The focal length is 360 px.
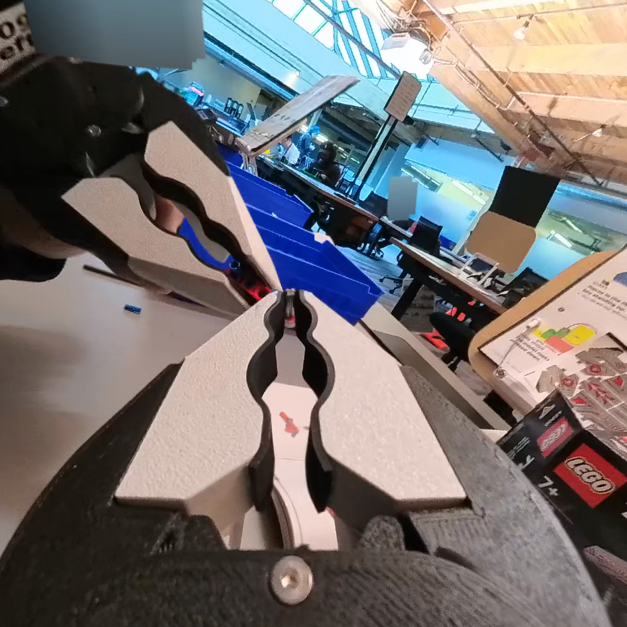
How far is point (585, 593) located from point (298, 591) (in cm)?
4.1

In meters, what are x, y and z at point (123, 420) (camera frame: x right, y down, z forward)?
(-0.042, 0.023, 0.075)

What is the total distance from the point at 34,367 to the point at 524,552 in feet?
0.970

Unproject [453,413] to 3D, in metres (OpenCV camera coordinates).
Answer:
(0.031, 0.023, 0.083)

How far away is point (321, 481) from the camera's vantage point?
0.072 metres

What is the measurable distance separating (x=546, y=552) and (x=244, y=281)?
138 millimetres

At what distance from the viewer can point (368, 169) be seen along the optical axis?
458.9 centimetres

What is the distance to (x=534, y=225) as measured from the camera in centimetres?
183.6

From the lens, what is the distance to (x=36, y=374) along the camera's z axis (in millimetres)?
236

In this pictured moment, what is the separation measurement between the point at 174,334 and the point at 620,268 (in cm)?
51.8

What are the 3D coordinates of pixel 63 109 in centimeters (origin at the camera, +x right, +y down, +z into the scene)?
(-11.4, -9.2, 15.9)

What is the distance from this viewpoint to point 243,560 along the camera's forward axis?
0.163 feet

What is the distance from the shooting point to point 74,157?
0.157 meters

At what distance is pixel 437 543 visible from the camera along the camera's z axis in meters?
0.057

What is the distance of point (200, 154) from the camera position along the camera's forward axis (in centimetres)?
17.3

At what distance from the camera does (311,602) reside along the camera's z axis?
0.046 meters

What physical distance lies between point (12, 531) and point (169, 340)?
206mm
